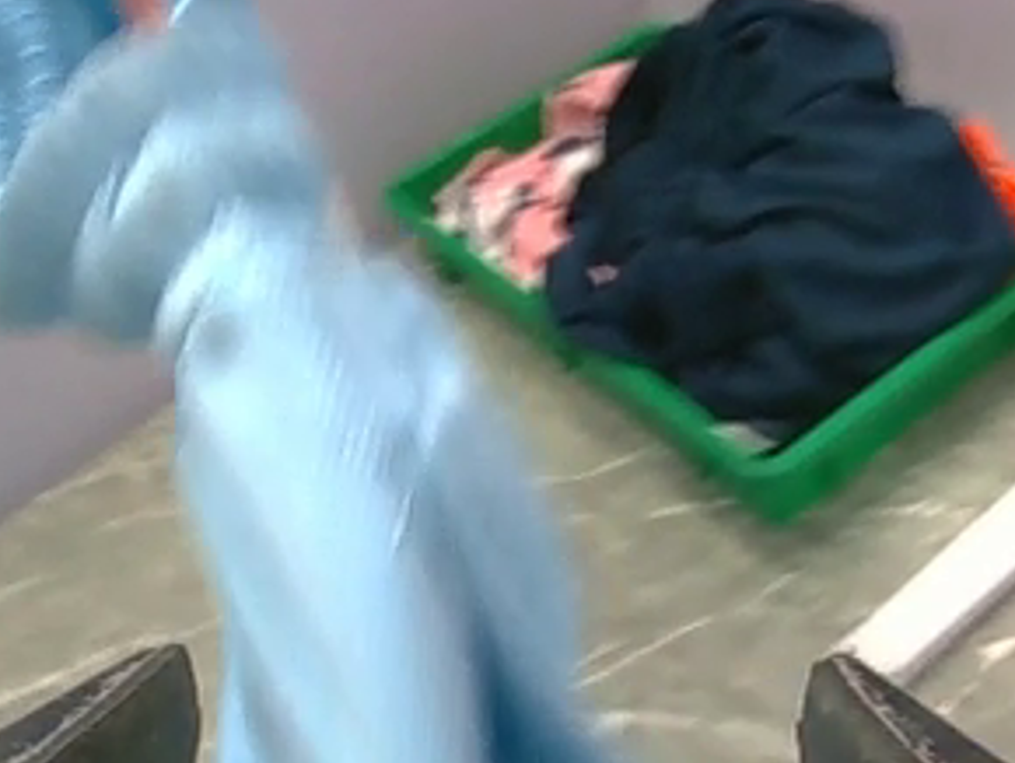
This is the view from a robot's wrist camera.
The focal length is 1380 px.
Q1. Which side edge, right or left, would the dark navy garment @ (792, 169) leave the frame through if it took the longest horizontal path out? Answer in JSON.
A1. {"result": "left"}

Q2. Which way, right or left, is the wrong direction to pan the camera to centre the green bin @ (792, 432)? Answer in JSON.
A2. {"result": "left"}

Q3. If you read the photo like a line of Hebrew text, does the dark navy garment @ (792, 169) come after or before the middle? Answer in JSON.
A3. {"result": "before"}

